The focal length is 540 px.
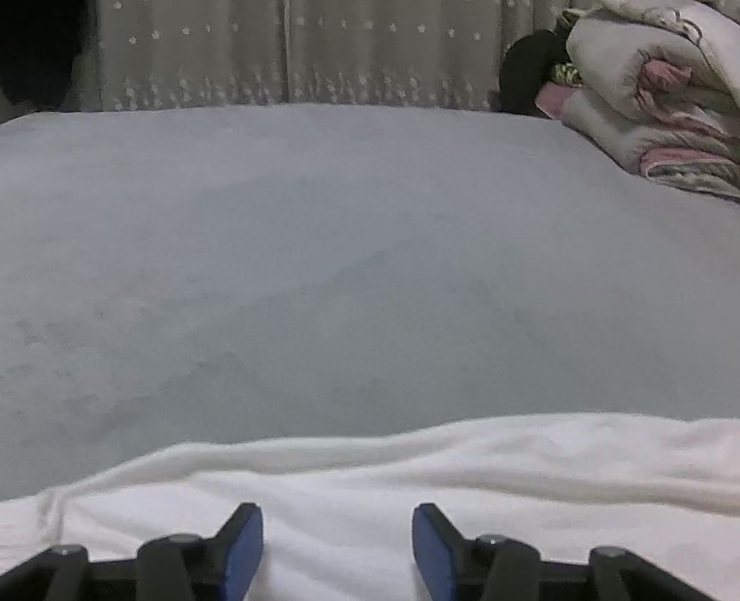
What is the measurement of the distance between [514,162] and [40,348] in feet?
2.190

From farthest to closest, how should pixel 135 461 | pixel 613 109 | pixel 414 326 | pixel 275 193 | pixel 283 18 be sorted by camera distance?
pixel 283 18 > pixel 613 109 > pixel 275 193 > pixel 414 326 > pixel 135 461

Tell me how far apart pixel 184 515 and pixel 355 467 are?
0.218ft

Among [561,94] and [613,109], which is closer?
[613,109]

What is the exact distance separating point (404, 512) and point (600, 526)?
0.072 metres

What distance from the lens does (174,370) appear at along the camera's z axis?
0.252 metres

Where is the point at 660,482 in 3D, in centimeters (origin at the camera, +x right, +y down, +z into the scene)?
(11.5, 6.6, 17.8)

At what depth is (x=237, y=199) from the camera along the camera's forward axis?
513 mm

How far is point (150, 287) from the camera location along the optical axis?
33.3cm

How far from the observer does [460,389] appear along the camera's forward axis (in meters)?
0.250

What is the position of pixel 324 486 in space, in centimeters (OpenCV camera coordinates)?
(-1.6, 6.7, 18.6)

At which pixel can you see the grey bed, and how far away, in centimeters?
(269, 253), 38.8 centimeters

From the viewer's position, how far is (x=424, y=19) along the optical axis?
199.5 cm

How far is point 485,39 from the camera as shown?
2.026 meters

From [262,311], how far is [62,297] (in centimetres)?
14.4

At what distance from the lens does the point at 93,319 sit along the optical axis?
0.293 meters

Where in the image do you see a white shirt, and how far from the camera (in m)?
(486, 493), 0.180 m

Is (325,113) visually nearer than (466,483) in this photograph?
No

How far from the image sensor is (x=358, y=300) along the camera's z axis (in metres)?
0.325
